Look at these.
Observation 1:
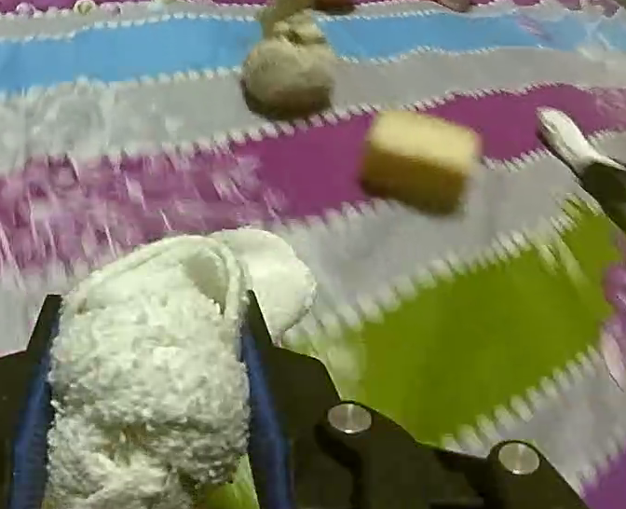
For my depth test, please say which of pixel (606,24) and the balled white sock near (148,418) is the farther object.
pixel (606,24)

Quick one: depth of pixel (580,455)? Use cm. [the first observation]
19.4

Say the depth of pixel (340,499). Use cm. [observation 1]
7.2

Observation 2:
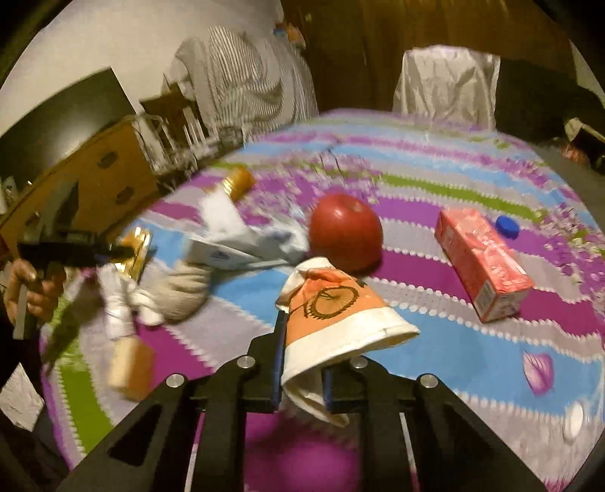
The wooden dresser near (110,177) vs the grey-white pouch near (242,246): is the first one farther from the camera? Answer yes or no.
yes

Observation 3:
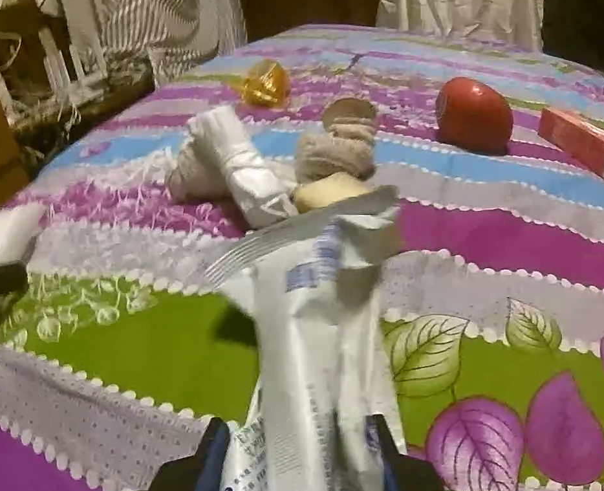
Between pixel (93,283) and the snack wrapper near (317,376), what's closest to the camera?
snack wrapper near (317,376)

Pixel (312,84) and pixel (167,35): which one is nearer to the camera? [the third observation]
pixel (312,84)

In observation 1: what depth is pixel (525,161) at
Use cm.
31.6

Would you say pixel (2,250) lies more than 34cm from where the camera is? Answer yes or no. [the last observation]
no

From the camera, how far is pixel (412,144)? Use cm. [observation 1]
24.9

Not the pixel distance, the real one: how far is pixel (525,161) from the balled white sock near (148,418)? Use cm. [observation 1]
28.6

